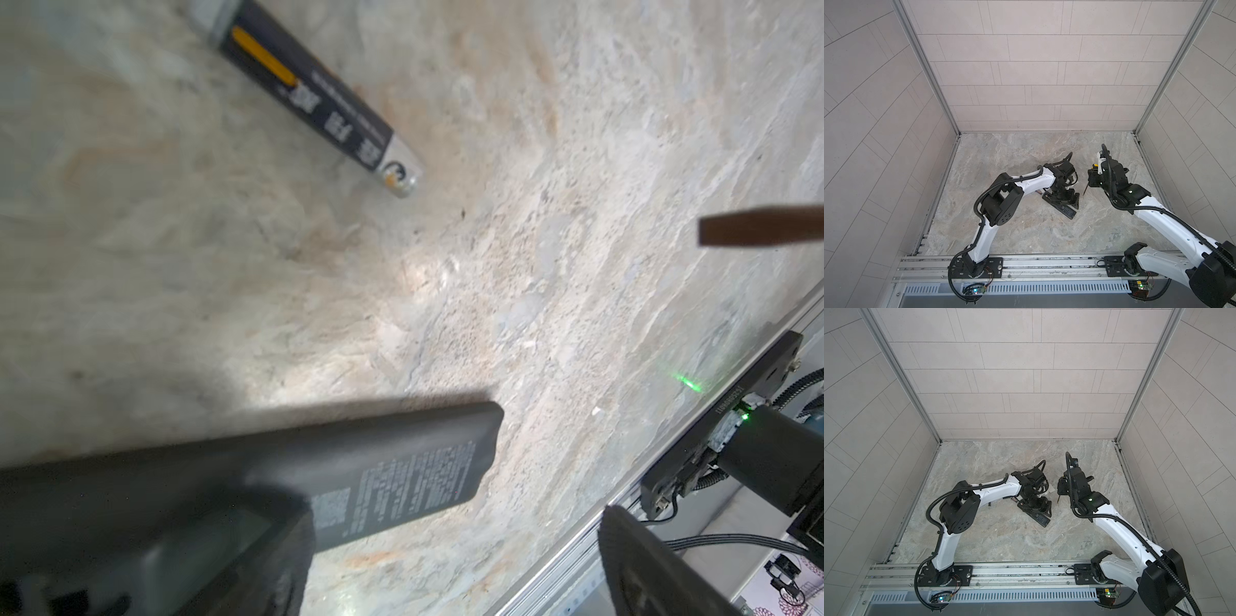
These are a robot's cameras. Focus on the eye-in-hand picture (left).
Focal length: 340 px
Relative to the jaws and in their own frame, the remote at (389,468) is 2.1cm left, 0.3cm up and 1.6cm forward.
